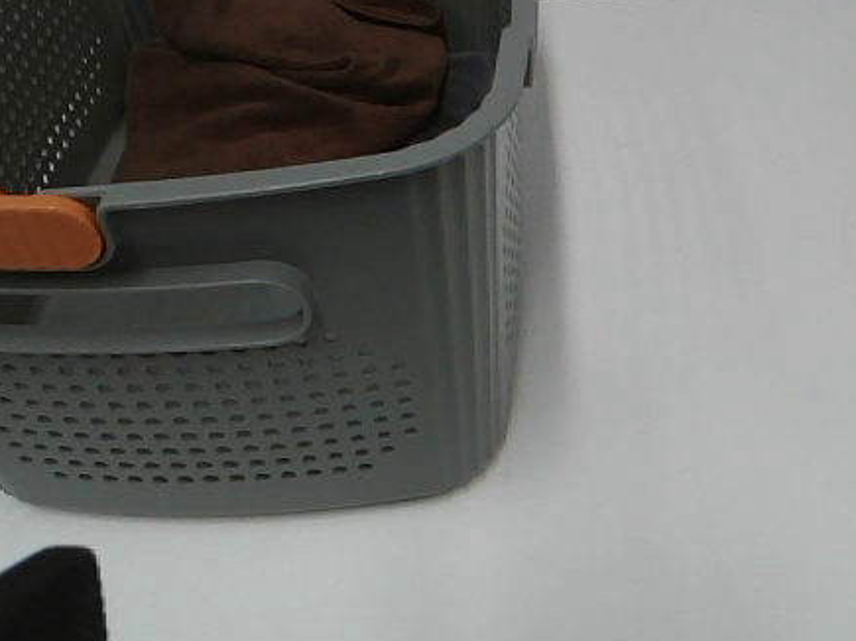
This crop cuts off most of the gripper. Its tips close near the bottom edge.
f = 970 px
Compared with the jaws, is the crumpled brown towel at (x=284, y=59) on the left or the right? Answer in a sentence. To grasp the crumpled brown towel at (x=284, y=59), the jaws have to slide left.
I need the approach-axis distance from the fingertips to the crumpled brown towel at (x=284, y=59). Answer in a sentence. Only counting the approach direction, the crumpled brown towel at (x=284, y=59) is forward of the fingertip plane by 0.417 metres.
